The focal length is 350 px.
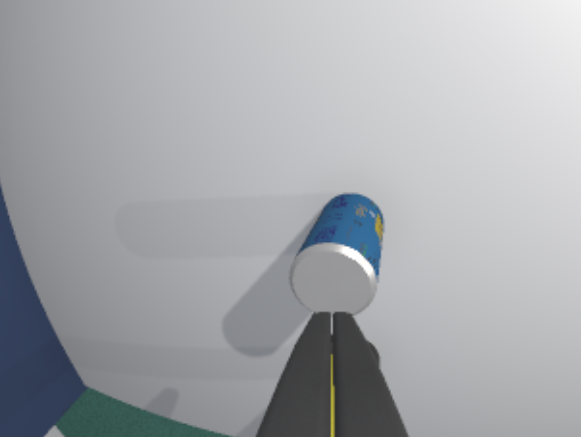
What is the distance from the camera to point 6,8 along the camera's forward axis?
398 mm

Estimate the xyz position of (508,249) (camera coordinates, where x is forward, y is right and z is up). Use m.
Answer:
(0.319, 0.229, -0.036)

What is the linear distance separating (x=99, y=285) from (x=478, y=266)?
0.566 metres

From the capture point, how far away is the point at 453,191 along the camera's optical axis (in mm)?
316

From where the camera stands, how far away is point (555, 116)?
25.7cm

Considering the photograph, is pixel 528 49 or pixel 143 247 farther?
pixel 143 247

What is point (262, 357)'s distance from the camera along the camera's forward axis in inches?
18.71

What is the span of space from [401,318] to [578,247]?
0.223 m

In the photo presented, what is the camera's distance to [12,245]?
579 millimetres

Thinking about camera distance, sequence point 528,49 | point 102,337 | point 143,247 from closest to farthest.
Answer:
point 528,49 → point 143,247 → point 102,337

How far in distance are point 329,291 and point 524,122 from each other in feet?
0.783

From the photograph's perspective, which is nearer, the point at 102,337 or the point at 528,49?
the point at 528,49

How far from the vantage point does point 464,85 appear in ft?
0.906

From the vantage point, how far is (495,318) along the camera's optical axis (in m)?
0.353

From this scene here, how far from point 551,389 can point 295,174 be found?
1.563 ft

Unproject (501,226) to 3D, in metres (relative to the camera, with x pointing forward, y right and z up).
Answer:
(0.313, 0.214, -0.011)

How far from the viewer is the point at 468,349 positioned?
0.379 metres
